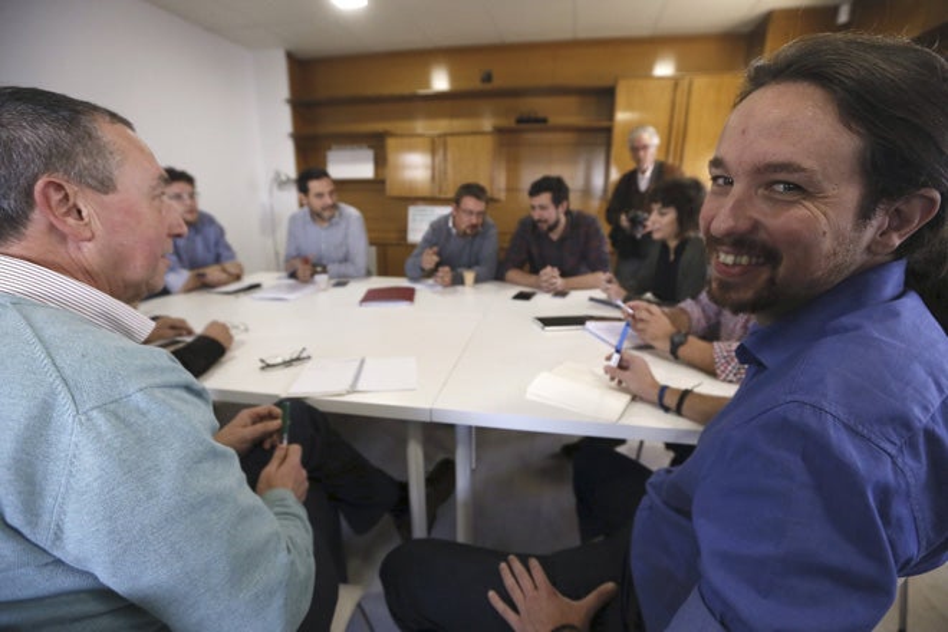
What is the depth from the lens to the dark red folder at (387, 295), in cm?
209.7
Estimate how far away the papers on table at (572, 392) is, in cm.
109.0
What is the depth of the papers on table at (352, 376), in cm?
121.5
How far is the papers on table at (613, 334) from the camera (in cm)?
153.0
